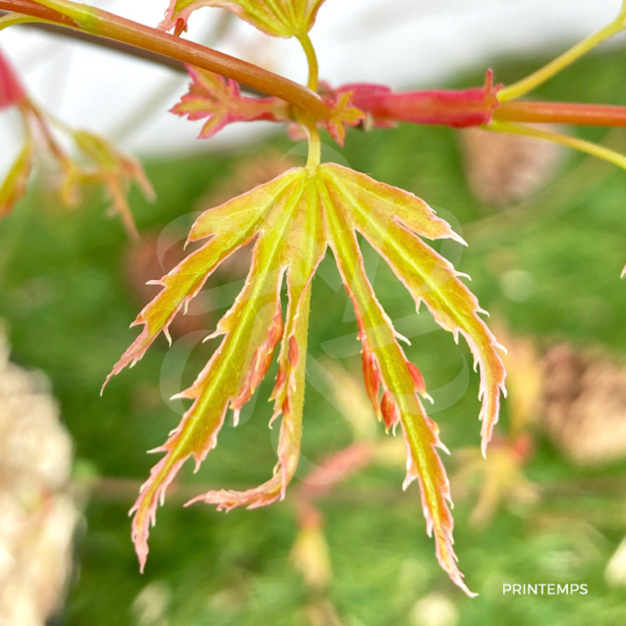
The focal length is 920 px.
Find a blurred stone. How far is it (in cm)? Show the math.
Location: (507, 164)
Edges: (465, 163), (557, 166)
Apparent size = √((557 − 465)² + (166 − 163)²) = 92 px
Real size ≈ 2.3 cm
Distance = focal length × real size / apparent size = 920 × 2.3 / 92 = 23.0 cm
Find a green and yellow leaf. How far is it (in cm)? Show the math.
Location: (261, 326)
Edges: (143, 565), (385, 185)
Apparent size = √((385 − 143)² + (565 − 185)²) = 451 px
Real size ≈ 5.2 cm
Distance = focal length × real size / apparent size = 920 × 5.2 / 451 = 10.6 cm
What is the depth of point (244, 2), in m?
0.105
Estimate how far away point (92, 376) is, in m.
0.214
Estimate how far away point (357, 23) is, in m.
0.281
